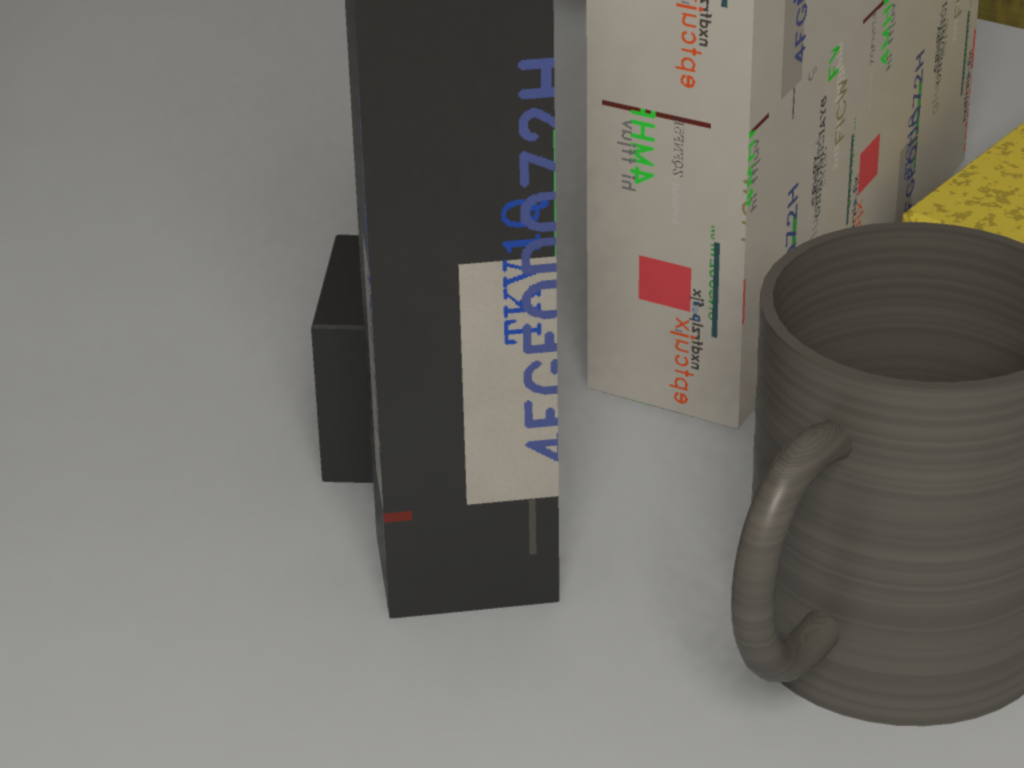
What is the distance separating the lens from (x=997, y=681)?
1.976ft

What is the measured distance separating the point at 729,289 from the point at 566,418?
6.6cm

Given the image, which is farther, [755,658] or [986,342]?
[986,342]

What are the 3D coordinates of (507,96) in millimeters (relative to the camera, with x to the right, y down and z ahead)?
(-1, -66, 567)

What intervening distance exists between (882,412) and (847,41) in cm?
19.1

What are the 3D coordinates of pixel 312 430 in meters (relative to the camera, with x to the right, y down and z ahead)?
(-0.058, 0.014, 0.720)

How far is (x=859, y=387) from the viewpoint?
0.557 meters

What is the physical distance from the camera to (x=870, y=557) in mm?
580

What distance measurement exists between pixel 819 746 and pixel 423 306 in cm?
14.4

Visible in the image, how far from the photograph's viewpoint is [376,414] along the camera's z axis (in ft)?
2.016

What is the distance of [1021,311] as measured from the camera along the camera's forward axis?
2.006 feet

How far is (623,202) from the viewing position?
0.695 metres

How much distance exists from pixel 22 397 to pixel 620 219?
0.189m

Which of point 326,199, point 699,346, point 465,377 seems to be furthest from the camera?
point 326,199

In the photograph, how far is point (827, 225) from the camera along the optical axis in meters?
0.741

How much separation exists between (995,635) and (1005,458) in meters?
0.053

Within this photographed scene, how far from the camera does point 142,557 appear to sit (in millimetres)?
668

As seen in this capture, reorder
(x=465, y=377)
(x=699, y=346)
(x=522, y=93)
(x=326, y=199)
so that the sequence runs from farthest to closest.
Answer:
(x=326, y=199), (x=699, y=346), (x=465, y=377), (x=522, y=93)

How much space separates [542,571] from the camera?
0.641 metres

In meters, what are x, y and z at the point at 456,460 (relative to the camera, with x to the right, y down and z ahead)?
(-0.014, 0.019, 0.619)

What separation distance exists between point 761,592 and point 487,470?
95 mm

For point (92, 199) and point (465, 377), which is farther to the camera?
point (92, 199)
